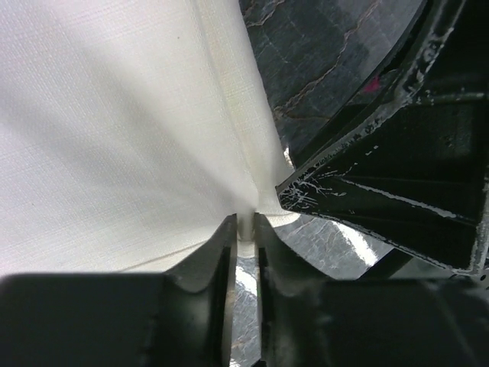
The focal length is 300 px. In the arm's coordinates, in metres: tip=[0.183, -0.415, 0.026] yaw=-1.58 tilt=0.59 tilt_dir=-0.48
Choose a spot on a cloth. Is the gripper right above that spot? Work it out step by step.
Cloth: at (138, 133)
Going straight down, the gripper lands at: (238, 211)
Error right in the picture ≈ -0.044 m
Error up in the picture ≈ 0.046 m
Picture right, in the arm's axes = (cos(yaw), sin(yaw)) = (cos(-1.58), sin(-1.58)) = (-0.009, -1.000)
Picture up, in the arm's axes = (-sin(yaw), cos(yaw)) = (1.000, -0.009)
Move = error right × picture right + error up × picture up = -0.044 × (-0.009, -1.000) + 0.046 × (1.000, -0.009) = (0.046, 0.044) m
Target = tip + move = (0.183, -0.415) + (0.046, 0.044) = (0.229, -0.371) m
Length of the move = √(0.046² + 0.044²) = 0.064 m
Lined up (within 0.02 m)? 0.064 ≥ 0.02, so no
